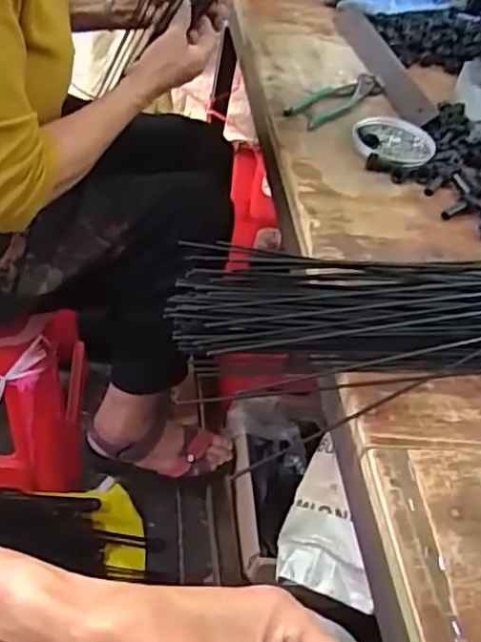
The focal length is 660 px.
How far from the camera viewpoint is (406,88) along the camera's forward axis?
2.749 ft

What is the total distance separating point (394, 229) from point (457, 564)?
1.101ft

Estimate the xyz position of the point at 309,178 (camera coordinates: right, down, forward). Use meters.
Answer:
(0.068, -0.143, 0.687)

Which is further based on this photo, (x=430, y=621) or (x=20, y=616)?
(x=430, y=621)

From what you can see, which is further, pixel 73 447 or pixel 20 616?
pixel 73 447

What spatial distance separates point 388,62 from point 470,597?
70.4 centimetres

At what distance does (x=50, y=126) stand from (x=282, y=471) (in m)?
0.649

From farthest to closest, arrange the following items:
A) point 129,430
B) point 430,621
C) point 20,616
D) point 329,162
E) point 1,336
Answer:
point 129,430, point 1,336, point 329,162, point 430,621, point 20,616

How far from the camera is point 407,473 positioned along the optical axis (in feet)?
1.463

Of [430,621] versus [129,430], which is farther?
[129,430]

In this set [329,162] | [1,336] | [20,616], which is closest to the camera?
[20,616]

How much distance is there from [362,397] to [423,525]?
103 mm

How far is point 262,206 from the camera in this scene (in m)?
1.209

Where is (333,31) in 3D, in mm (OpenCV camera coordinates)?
(128, -406, 968)

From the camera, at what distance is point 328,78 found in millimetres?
854

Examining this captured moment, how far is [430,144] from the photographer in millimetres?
750

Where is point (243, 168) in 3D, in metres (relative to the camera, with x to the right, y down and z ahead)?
(0.003, -0.252, 1.117)

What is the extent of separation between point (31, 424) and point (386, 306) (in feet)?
2.209

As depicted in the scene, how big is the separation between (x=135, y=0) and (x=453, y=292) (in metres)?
0.611

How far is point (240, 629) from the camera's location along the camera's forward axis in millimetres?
252

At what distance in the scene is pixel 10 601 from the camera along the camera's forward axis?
25.4 centimetres

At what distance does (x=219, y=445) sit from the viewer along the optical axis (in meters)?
1.070

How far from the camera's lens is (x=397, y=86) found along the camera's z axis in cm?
83.8
